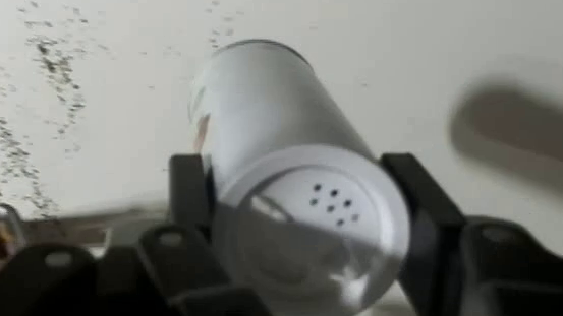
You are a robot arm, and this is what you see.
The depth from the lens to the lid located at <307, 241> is 15.5 centimeters.
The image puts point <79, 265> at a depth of 11.5 centimeters.
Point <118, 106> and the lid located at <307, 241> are 24.5 centimeters apart.
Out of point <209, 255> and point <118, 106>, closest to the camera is point <209, 255>.
